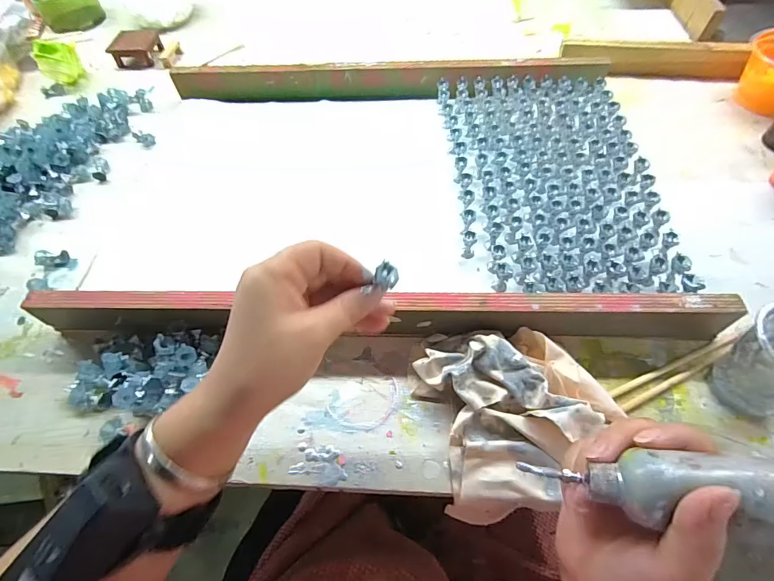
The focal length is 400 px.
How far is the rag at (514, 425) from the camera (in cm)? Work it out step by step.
Edges: (412, 395), (609, 395)
Actual size ≈ 15.3 cm
Apparent size = 609 − 412 = 197 px
Depth = focal length × actual size / apparent size = 400 × 15.3 / 197 = 31.1 cm
